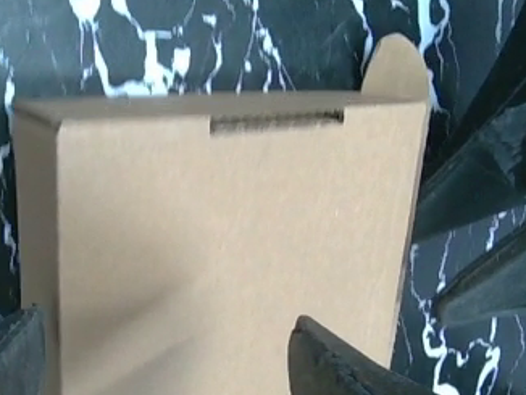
Query: Am I, at my fingertips, closer than 0.07 m to the thin brown corrugated-cardboard paper box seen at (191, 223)?
Result: yes
